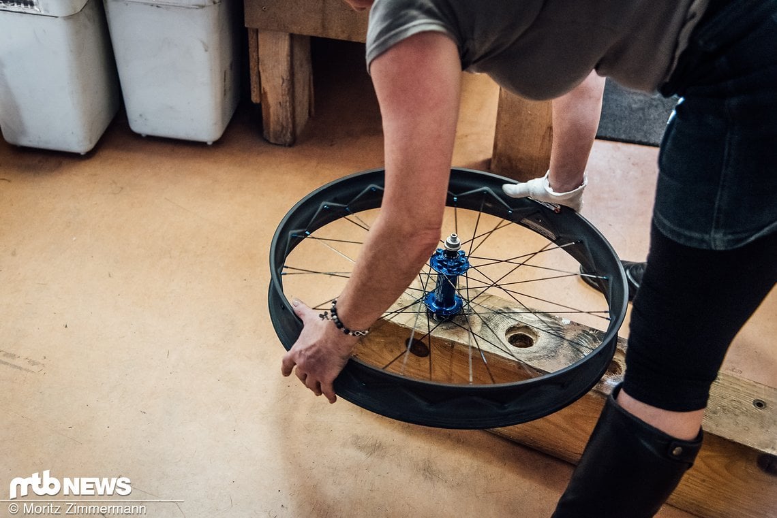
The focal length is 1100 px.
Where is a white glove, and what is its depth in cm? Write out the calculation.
Pixel: (547, 192)
Opposite edges: (502, 187), (582, 196)
Apparent span = √((582 − 502)² + (196 − 187)²) = 81 px
Actual span ≈ 13.8 cm
Distance = focal length × actual span / apparent span = 1100 × 13.8 / 81 = 187.4 cm
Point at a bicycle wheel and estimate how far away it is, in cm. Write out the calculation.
Pixel: (461, 305)
Opposite edges: (272, 265), (614, 335)
Apparent span = √((614 − 272)² + (335 − 265)²) = 349 px
Actual span ≈ 59.3 cm
Distance = focal length × actual span / apparent span = 1100 × 59.3 / 349 = 186.9 cm
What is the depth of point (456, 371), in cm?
185.4
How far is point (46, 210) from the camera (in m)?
2.321
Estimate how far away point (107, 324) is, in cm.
205.5
